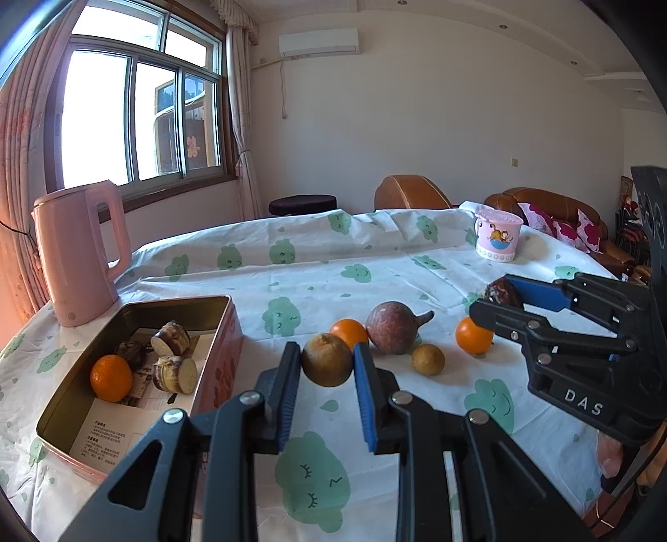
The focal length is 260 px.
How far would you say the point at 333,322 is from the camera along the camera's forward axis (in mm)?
270

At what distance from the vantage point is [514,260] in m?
0.407

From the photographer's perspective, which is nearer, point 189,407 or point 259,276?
point 189,407

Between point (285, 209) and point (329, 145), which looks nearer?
point (285, 209)

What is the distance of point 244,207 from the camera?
7.405 feet

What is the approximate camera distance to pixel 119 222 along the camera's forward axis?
0.981 feet

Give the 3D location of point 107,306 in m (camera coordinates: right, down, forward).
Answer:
(-0.365, 0.036, 0.309)

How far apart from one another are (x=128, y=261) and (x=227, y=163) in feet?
6.825

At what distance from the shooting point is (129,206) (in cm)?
98.2

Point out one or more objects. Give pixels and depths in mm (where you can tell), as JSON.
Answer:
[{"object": "brown round fruit", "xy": [327, 365], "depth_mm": 109}, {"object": "large purplish fruit", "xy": [392, 327], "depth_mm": 203}, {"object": "small brown fruit", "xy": [428, 359], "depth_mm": 190}, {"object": "tablecloth", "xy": [374, 259], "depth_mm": 425}, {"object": "pink kettle", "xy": [76, 254]}]

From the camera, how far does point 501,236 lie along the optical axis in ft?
1.247

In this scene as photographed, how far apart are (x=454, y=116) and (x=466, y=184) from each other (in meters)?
0.731

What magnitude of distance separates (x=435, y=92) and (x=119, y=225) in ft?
9.079

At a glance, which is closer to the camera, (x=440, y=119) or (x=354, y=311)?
(x=354, y=311)

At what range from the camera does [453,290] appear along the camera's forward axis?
313mm

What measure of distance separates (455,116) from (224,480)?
288.6 cm

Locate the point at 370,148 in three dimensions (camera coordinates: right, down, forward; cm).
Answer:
(43.5, -133.2, 220.7)

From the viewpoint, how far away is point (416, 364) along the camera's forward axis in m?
0.196
